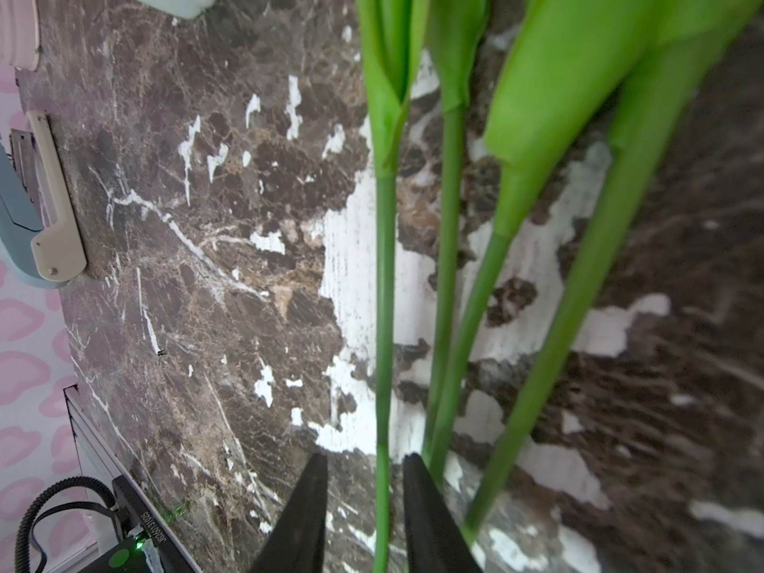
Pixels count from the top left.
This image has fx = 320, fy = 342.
depth of the blue stapler seen at (20, 194)
A rough figure will do. Answer in a sentence.
Answer:
It's about 28 cm away.
Say whether I should move up or down, in my camera's view, to point at the blue stapler seen at (20, 194). Answer in a sentence.
Answer:
Move up in the image.
Is the blue stapler seen at (20, 194) leftward or rightward of the gripper? Tell me briefly.
Answer:
Left, I think.
